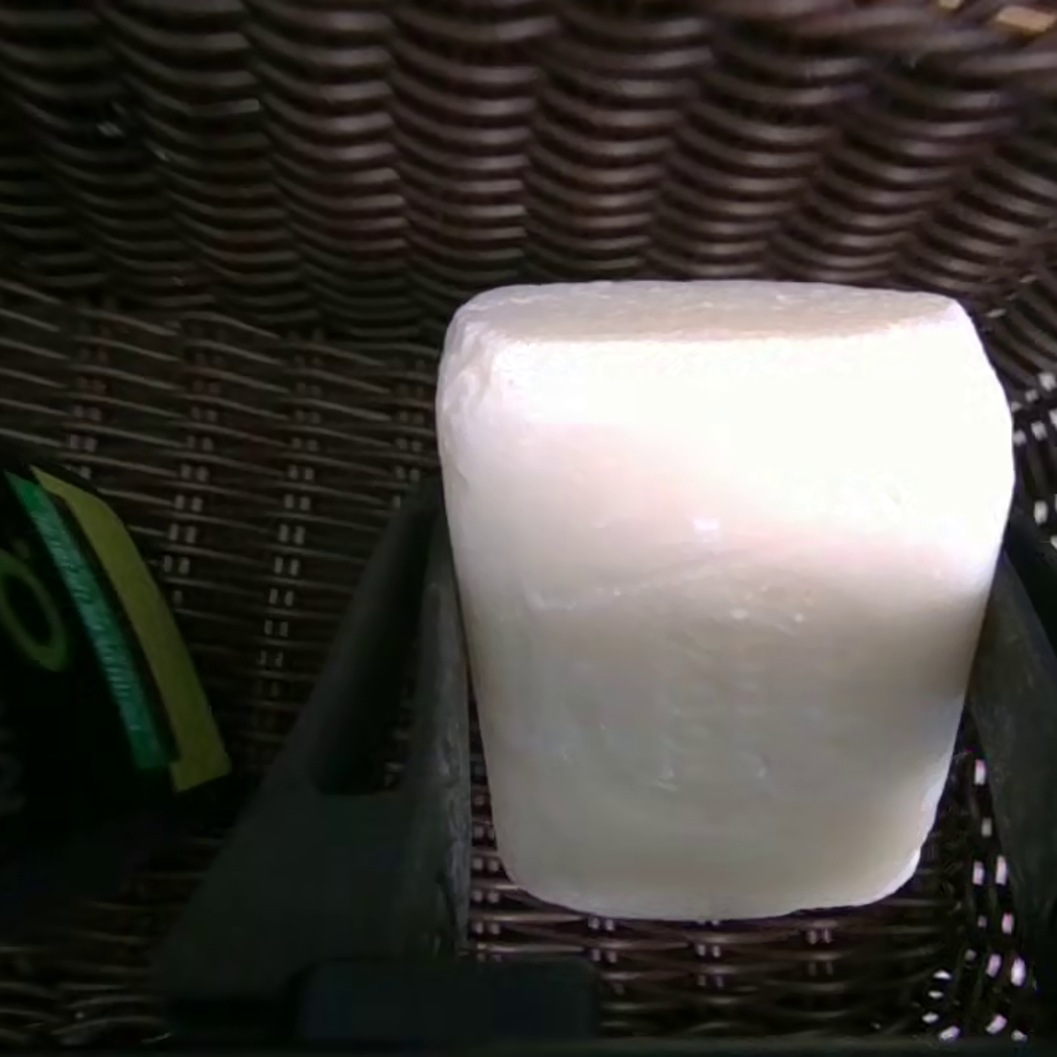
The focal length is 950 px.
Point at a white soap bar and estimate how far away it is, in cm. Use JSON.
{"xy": [725, 588], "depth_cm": 10.9}
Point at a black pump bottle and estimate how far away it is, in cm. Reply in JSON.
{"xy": [34, 646], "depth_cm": 11.7}
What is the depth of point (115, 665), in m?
0.139
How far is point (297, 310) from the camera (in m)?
0.189
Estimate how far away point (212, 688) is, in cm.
17.8
